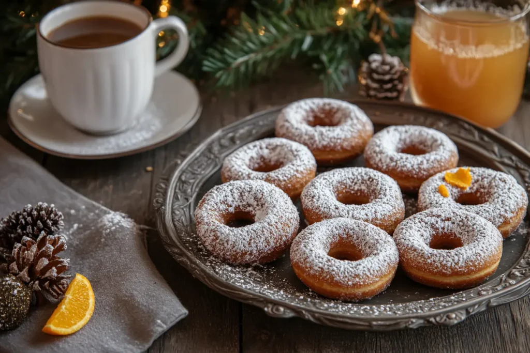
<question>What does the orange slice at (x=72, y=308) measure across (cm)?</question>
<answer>2.2 cm.</answer>
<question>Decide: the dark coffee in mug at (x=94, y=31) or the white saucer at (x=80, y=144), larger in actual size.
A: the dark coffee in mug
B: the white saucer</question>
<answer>B</answer>
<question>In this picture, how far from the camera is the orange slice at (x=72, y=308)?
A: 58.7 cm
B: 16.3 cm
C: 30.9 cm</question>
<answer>A</answer>
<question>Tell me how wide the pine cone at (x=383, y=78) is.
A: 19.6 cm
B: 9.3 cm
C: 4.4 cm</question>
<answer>C</answer>
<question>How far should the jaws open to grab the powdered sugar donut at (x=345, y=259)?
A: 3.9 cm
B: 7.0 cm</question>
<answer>B</answer>
